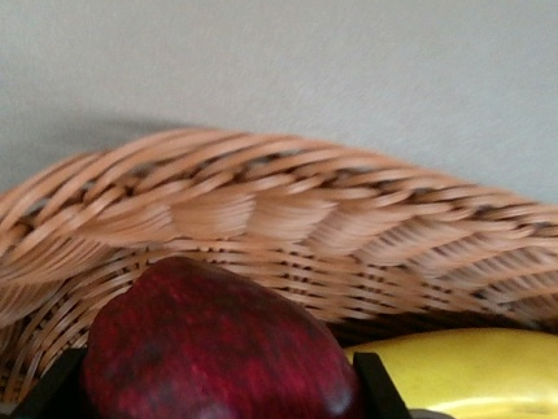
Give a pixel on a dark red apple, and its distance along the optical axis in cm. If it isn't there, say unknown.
(x=218, y=391), 11.3 cm
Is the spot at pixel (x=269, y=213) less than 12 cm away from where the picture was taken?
no
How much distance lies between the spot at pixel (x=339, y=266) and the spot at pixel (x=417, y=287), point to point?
around 3.8 cm
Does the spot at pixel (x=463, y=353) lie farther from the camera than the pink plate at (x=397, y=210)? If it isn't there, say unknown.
unknown
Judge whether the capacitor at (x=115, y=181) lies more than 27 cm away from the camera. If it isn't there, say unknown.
unknown
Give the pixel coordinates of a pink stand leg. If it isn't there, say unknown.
unknown
